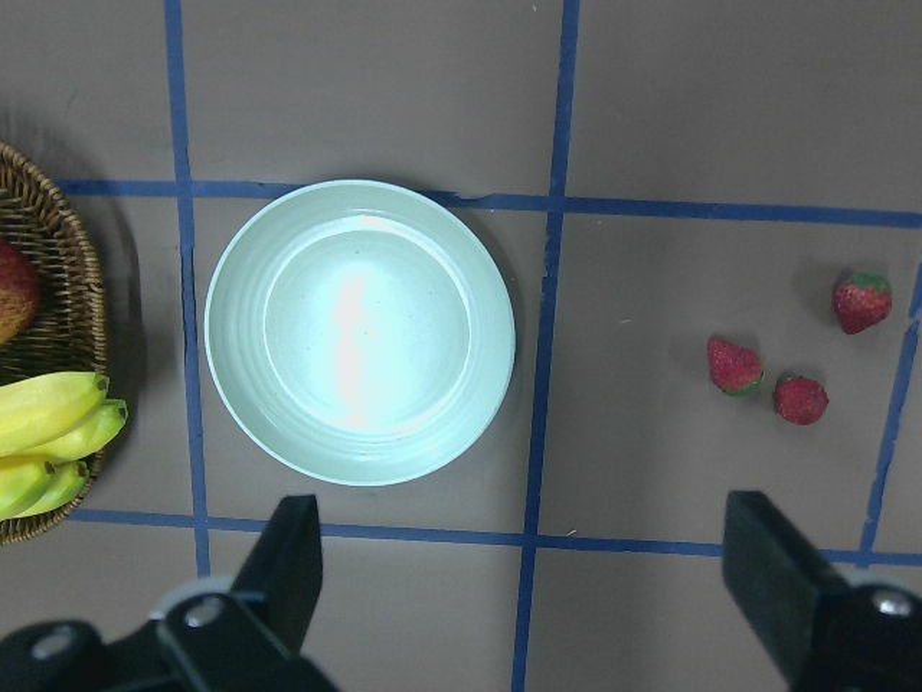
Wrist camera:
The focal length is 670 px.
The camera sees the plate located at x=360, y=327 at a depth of 44 centimetres.
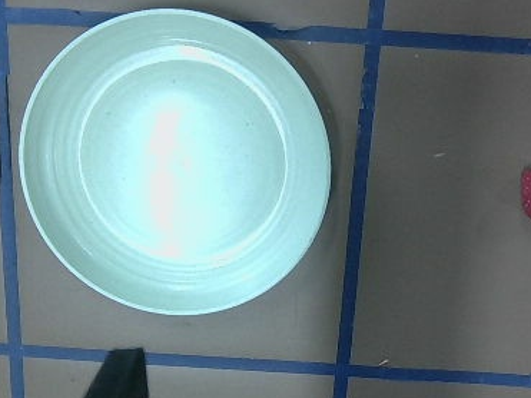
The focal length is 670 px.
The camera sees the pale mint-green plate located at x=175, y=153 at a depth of 44 centimetres.
